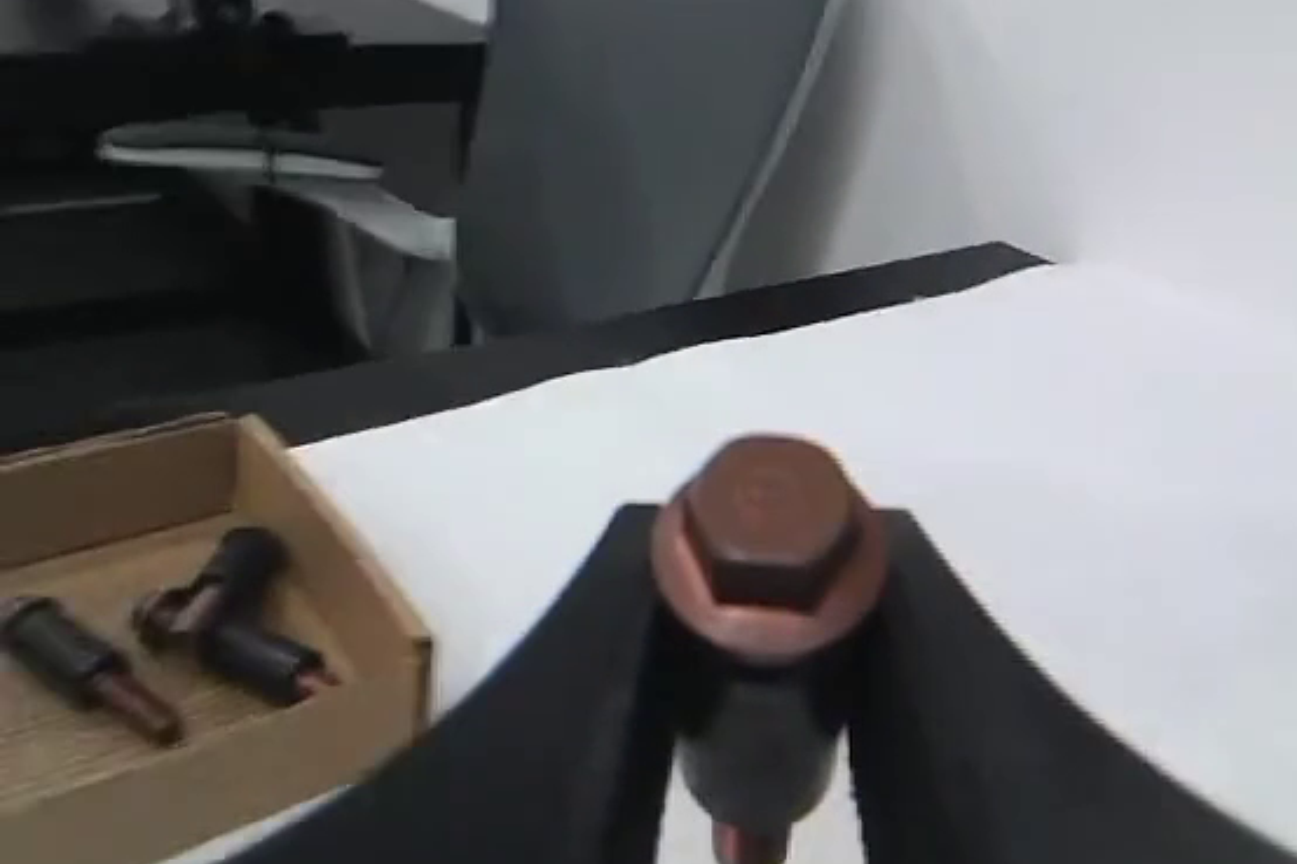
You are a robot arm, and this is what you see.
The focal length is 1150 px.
Input: How far does the camera sit from the cardboard box seen at (x=111, y=520)?
Output: 0.407 m
Input: How far does the camera sit from the dark bolt seen at (x=766, y=511)?
Output: 0.097 m
Input: Before I pick it up, is the dark bolt seen at (x=766, y=511) wider than 0.025 m?
Output: No
